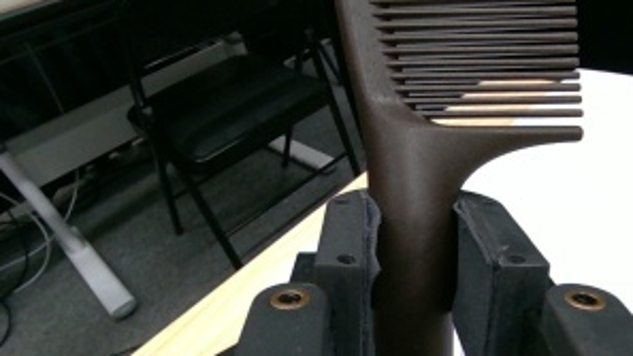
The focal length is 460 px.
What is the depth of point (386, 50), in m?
0.103
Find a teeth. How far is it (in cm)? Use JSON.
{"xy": [478, 39], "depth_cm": 10.3}
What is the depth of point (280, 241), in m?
0.386
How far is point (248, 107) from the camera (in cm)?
103.9
